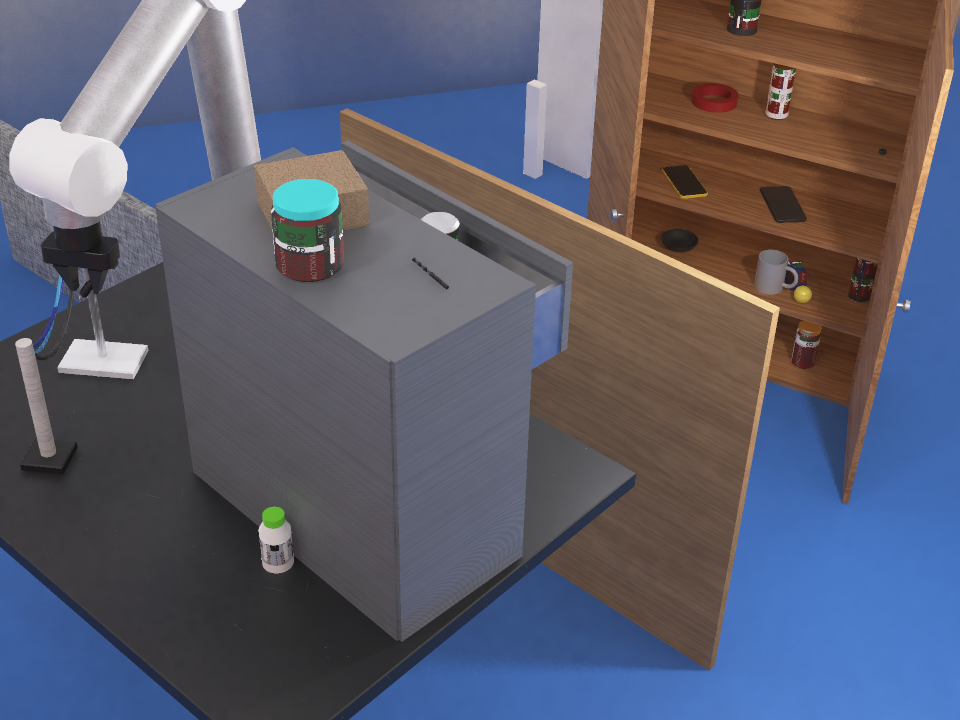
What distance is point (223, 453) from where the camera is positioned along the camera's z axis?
1.976 meters

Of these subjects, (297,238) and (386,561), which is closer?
(297,238)

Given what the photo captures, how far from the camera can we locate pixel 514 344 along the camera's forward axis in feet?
5.577

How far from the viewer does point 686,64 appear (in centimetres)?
336.9

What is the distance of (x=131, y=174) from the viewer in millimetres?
4275

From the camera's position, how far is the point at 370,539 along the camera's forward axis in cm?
175.9

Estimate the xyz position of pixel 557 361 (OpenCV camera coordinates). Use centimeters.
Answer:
(14.8, 0.3, 263.6)

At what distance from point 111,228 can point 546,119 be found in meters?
1.498

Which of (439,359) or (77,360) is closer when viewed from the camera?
(439,359)

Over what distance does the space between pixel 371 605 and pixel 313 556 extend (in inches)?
4.79

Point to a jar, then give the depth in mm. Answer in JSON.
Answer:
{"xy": [307, 230], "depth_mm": 1620}

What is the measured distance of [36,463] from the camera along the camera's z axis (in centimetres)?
207.2

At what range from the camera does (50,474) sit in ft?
6.808

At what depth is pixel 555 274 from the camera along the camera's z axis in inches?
69.19

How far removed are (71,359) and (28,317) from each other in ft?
4.863

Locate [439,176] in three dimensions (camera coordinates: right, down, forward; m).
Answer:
(-0.077, -0.350, 2.630)

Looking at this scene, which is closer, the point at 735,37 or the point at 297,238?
the point at 297,238

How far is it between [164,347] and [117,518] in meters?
0.417
